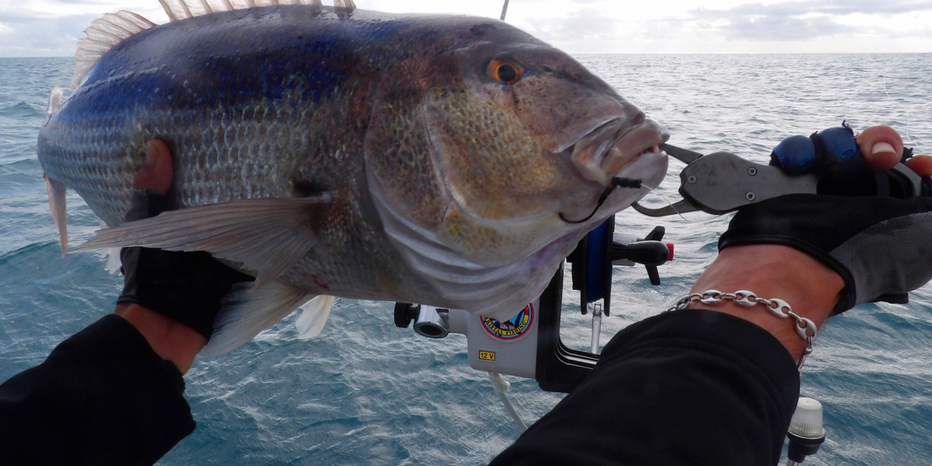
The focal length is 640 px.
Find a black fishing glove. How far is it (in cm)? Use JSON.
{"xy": [175, 275], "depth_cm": 45.8}
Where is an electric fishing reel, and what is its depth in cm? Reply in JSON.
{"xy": [543, 315], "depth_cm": 60.9}
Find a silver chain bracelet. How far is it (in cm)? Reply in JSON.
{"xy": [750, 301], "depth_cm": 35.8}
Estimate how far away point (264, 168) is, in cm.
36.5
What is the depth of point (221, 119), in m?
0.38
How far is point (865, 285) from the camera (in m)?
0.39
